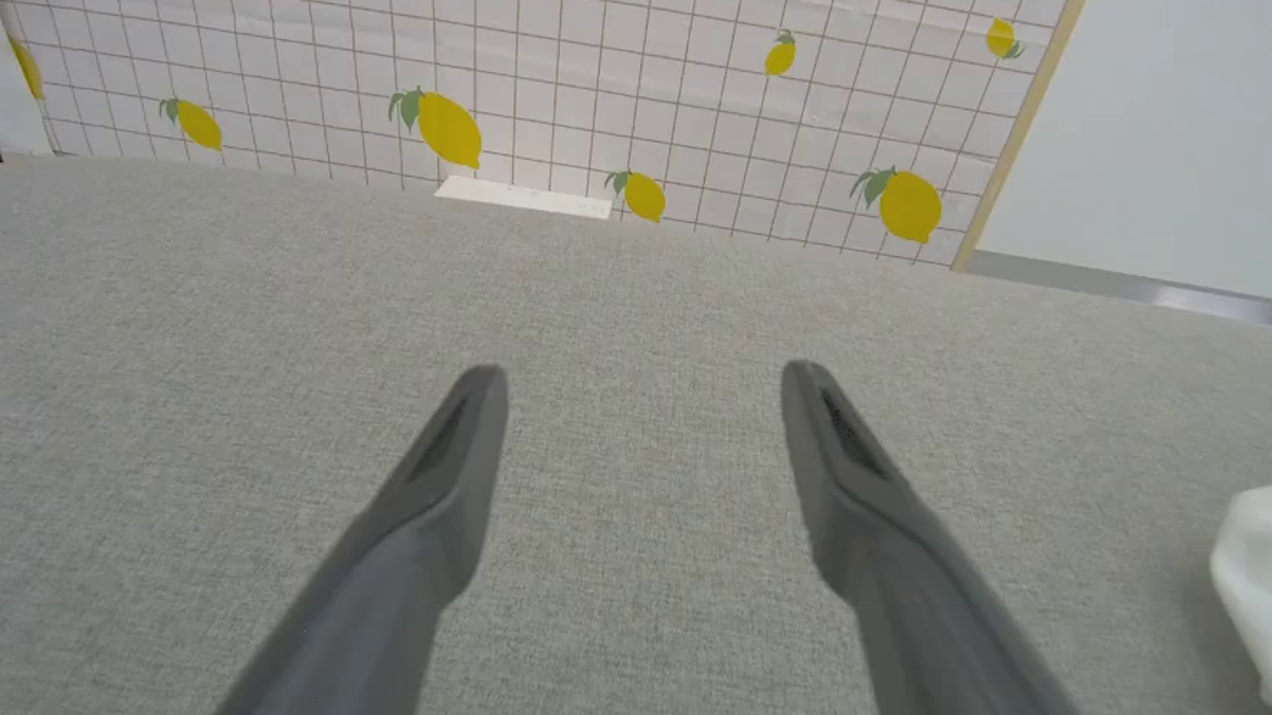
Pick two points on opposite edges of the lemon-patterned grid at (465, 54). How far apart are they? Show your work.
Physical size ≈ 125.3 cm
Edges: (32, 54), (1043, 54)
Size in the image = 1043 - 32 = 1011 px
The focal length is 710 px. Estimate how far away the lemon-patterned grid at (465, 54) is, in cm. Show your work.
Distance = focal length · physical size / size in the image = 710 · 125.3 / 1011 = 88.0 cm
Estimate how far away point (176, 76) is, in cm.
91.4
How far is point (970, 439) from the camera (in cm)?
28.2
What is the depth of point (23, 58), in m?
0.92
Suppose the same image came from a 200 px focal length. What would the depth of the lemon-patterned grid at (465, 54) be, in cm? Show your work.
Distance = focal length · physical size / size in the image = 200 · 125.3 / 1011 = 24.8 cm
